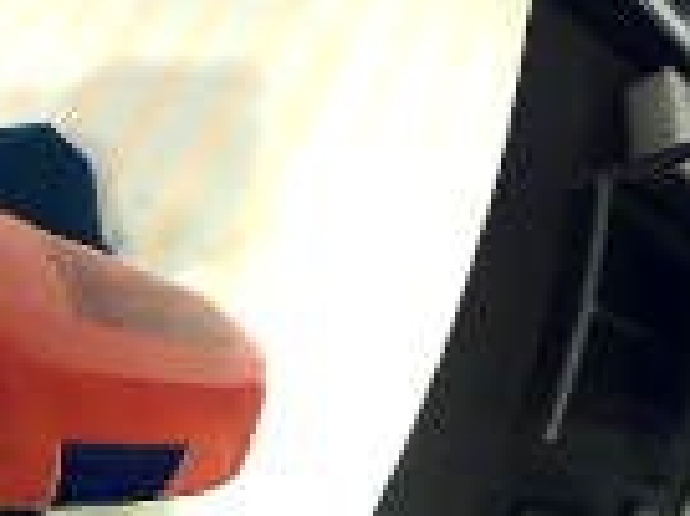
- the surface at [99, 222] distance from viewpoint: 29 cm
- the surface at [309, 140] depth estimate: 37 cm
- viewer distance to the surface at [99, 232]: 29 cm
- straight-line distance the surface at [549, 43] to the surface at [626, 109]: 44 cm
- distance camera to the surface at [626, 109]: 142 cm
